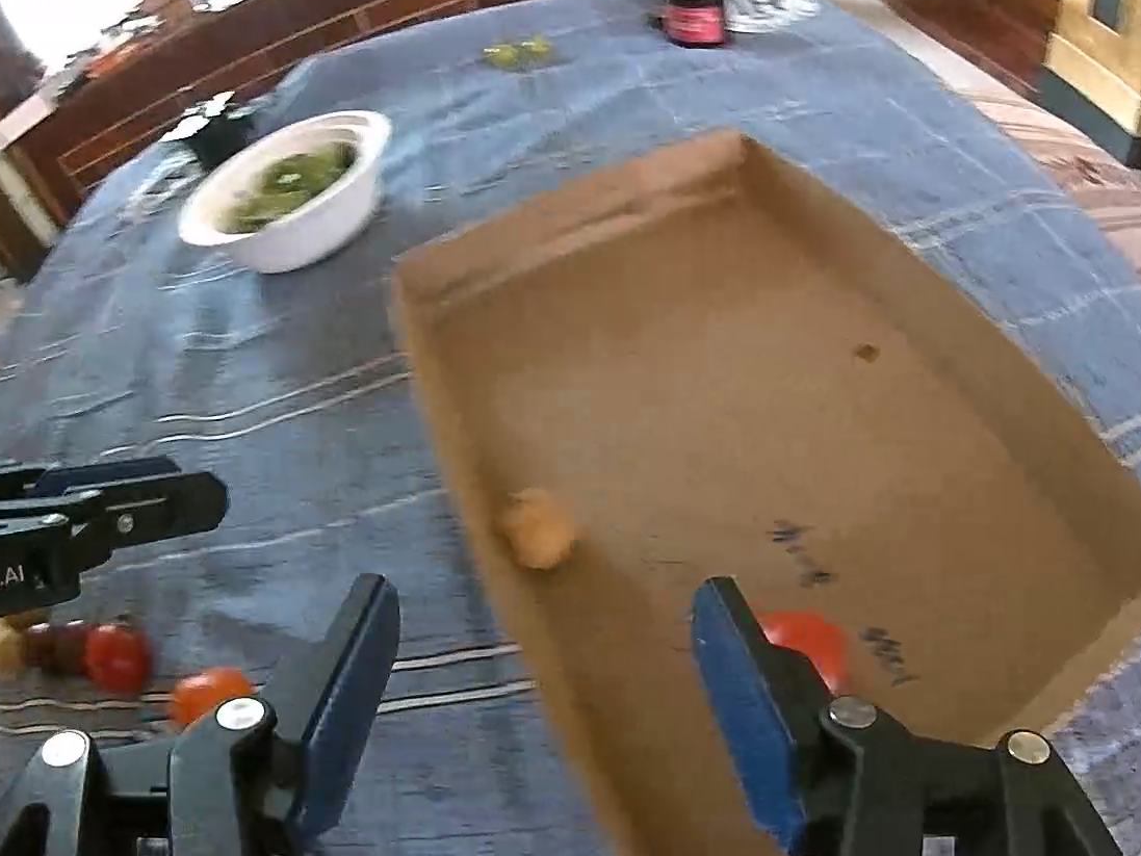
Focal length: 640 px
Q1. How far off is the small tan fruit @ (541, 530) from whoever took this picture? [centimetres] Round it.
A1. That's 22 cm.

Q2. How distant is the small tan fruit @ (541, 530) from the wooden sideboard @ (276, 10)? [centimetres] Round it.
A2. The distance is about 117 cm.

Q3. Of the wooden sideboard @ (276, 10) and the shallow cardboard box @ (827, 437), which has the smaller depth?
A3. Looks like the shallow cardboard box.

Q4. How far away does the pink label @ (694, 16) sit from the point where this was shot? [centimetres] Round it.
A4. I'd estimate 46 cm.

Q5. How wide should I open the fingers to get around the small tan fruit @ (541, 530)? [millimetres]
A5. Maybe 25 mm.

